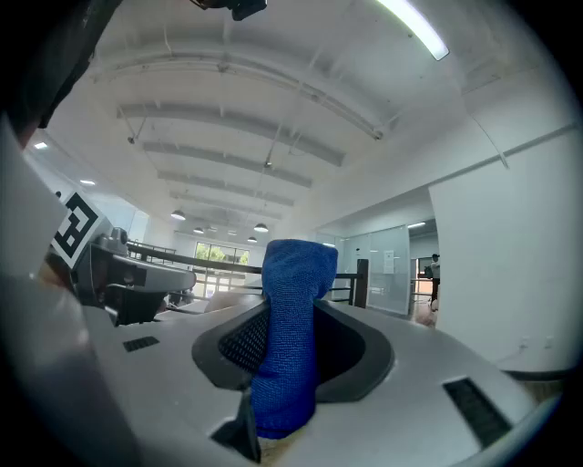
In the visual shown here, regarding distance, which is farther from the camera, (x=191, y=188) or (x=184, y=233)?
(x=184, y=233)

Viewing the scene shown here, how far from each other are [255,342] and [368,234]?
15.977ft

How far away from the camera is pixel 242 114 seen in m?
2.06

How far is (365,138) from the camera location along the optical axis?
2.23m

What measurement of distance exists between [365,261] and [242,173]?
3952 mm

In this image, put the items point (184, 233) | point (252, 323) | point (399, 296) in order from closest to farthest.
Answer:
point (252, 323), point (399, 296), point (184, 233)

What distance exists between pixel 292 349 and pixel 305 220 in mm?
4350

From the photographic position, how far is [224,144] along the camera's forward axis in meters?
2.82

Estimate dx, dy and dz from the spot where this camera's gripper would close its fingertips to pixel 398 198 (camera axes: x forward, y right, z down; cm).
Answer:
(163.2, 156.0, -58.6)

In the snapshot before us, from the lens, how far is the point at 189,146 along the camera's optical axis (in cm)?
274.1

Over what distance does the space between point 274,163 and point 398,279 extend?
14.899 feet

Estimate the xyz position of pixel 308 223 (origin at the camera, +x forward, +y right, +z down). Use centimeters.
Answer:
(418.4, 43.5, -34.0)

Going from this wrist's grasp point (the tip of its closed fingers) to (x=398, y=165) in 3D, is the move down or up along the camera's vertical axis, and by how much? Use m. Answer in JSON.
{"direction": "up", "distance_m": 1.090}

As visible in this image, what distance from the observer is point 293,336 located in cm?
8.4

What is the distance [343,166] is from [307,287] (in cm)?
350.2

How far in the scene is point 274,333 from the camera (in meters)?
0.09

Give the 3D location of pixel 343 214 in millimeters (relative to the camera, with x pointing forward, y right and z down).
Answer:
(2767, 1035, -403)

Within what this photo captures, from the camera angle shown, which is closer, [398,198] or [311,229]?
[398,198]

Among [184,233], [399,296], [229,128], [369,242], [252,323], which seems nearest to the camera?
[252,323]

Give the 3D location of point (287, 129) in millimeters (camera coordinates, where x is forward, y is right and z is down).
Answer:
(2388, -135, -2113)

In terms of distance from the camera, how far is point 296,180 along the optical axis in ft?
13.13

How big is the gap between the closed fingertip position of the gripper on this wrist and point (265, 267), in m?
0.03

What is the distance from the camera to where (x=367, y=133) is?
197.8 cm

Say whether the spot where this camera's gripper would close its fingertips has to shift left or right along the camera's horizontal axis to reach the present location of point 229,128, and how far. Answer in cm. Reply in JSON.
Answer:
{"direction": "left", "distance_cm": 126.8}

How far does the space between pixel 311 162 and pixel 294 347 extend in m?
3.74

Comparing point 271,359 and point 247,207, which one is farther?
point 247,207

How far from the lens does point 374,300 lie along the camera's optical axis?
3.53 m
